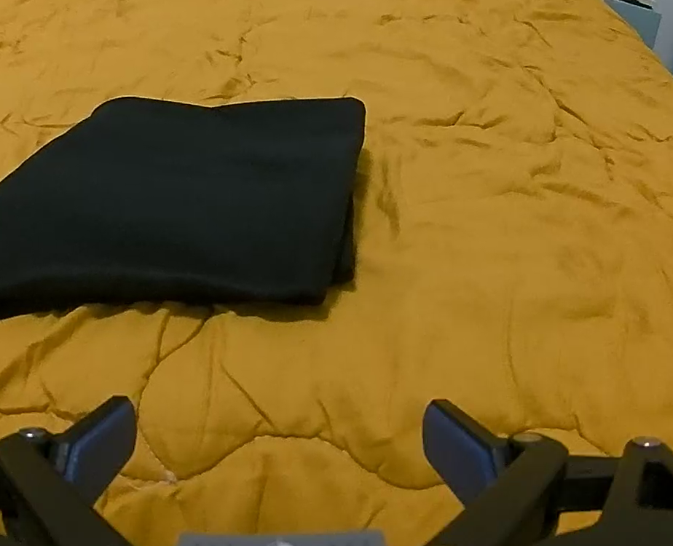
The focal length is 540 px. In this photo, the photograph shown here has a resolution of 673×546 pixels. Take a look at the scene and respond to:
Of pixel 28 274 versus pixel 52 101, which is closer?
pixel 28 274

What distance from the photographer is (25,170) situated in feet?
1.064

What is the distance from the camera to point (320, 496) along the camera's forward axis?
0.188m

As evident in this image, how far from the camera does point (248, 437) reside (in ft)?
0.663

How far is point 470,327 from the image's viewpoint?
9.73 inches

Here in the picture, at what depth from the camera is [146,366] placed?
0.220 m

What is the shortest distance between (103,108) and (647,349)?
42.2cm

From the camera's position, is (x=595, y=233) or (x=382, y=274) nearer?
(x=382, y=274)

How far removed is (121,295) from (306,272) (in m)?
0.090

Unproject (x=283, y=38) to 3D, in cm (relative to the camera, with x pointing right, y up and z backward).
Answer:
(-6.0, 28.5, -61.8)

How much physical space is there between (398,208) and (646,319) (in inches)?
6.48

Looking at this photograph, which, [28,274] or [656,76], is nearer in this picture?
[28,274]

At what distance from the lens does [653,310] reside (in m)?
0.277

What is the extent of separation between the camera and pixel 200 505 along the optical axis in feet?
0.598

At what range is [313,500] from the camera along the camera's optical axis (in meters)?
0.187

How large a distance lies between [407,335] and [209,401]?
91mm

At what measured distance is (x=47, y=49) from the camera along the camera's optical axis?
600 mm

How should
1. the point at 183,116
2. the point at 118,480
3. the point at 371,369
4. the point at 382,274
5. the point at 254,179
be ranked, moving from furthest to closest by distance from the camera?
the point at 183,116 → the point at 254,179 → the point at 382,274 → the point at 371,369 → the point at 118,480

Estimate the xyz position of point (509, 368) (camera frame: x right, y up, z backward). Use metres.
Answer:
(0.078, -0.042, -0.233)

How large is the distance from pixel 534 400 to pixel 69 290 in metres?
0.221

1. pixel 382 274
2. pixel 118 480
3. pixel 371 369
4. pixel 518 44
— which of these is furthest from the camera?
pixel 518 44

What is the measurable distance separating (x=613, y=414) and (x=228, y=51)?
21.39 inches

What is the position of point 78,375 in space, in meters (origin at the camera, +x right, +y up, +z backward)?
(-0.111, -0.045, -0.214)
